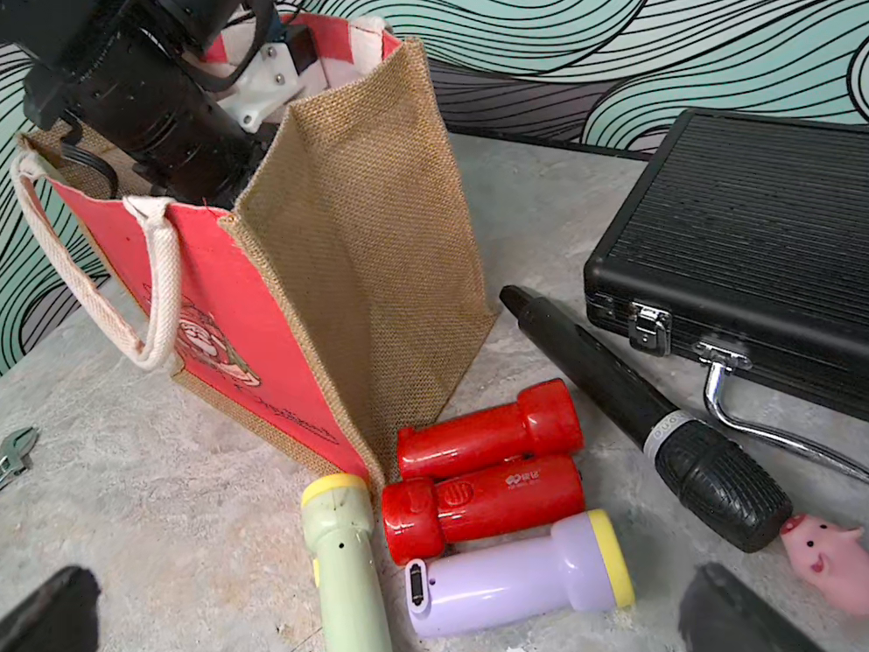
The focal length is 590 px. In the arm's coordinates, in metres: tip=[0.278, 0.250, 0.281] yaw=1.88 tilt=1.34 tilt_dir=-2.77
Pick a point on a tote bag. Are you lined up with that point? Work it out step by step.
Tote bag: pixel (248, 326)
Spot straight below the gripper: below the image
Offset right in the image ≈ -0.108 m
Offset up in the image ≈ 0.194 m
Image right, in the arm's axes = (cos(yaw), sin(yaw)) = (cos(1.88), sin(1.88)) = (-0.304, 0.953)
Image up, in the arm's axes = (-sin(yaw), cos(yaw)) = (-0.953, -0.304)
Move = offset right × image right + offset up × image up = -0.108 × (-0.304, 0.953) + 0.194 × (-0.953, -0.304) = (-0.152, -0.162) m
Goal = tip + move = (0.278, 0.250) + (-0.152, -0.162) = (0.126, 0.088) m
Distance to move = √((-0.152)² + (-0.162)²) = 0.222 m
Lined up (within 0.02 m)? 0.222 ≥ 0.02, so no
